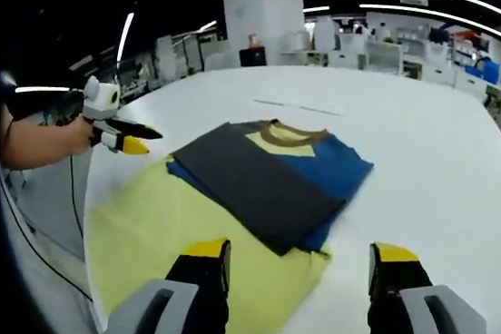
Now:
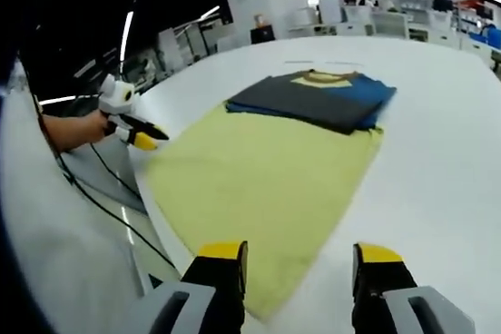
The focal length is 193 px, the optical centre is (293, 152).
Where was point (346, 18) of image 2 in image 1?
[339, 46]
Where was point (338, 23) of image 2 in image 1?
[331, 50]
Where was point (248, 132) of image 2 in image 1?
[174, 215]
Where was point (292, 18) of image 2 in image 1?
[285, 42]
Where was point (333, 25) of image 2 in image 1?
[326, 53]
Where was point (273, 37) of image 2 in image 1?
[264, 60]
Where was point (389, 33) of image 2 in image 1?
[382, 65]
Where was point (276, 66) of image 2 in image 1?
[244, 104]
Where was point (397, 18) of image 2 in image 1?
[391, 49]
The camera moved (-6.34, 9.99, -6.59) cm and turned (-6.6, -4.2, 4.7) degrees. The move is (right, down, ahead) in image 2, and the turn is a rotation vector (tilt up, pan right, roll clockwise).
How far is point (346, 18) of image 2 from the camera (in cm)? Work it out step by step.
Match in image 1: (339, 46)
Lens distortion: too large to triangulate
Depth by eye ≈ 203.1 cm
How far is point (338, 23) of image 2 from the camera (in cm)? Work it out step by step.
Match in image 1: (331, 50)
Lens distortion: too large to triangulate
Depth by eye ≈ 203.6 cm
